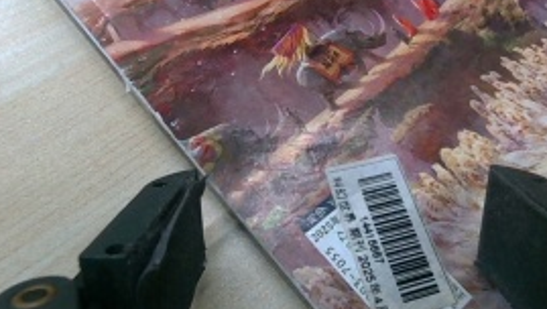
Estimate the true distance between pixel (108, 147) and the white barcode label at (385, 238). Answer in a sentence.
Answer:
The white barcode label at (385, 238) lies at a distance from pixel (108, 147) of about 77 mm.
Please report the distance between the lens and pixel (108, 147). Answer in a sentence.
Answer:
From the viewpoint of this photo, pixel (108, 147) is 124 mm away.
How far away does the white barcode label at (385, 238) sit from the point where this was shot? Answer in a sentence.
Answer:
The camera is separated from the white barcode label at (385, 238) by 102 mm.
